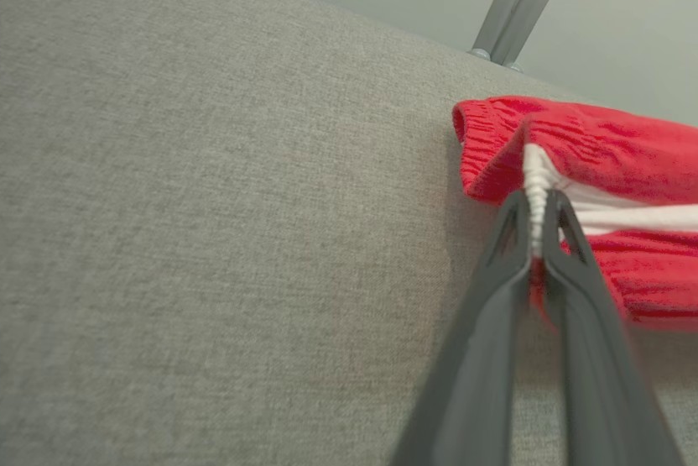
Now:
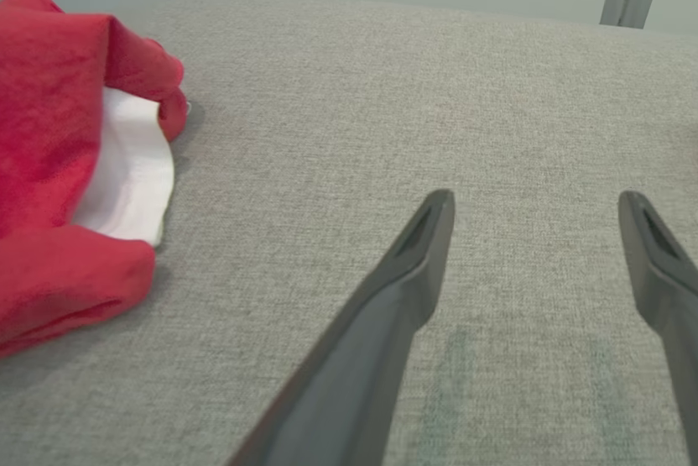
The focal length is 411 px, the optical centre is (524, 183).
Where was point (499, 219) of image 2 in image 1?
[279, 347]
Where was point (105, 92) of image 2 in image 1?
out of view
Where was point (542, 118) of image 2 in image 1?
[374, 187]
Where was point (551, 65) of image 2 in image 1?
[402, 108]
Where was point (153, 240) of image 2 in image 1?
out of view
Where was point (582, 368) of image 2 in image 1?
out of view
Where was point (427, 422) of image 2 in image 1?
out of view
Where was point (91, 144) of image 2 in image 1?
out of view
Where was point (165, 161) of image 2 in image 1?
out of view
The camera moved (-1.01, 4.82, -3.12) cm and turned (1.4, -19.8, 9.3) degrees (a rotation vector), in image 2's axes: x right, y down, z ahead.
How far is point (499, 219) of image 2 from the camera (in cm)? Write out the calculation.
Same point in image 1: (279, 347)
Lens distortion: small
With the camera's turn undone = (279, 347) rotated by (-1.4, 19.8, -9.3) degrees = (468, 362)
Disparity in y = 362 − 219 = 143 px
Pixels from centre = 362 − 183 = 179 px
Depth = (focal length × move down − pixels from centre × move ahead) / disparity = (411 × 4.82 − 179 × (-3.12)) / 143 = (1981.02 − (-558.48)) / 143 = 2539.5 / 143 = 17.8 cm
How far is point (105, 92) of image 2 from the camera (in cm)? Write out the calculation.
Same point in image 1: out of view, so can't triangulate
Depth by eye ≈ 15.0 cm
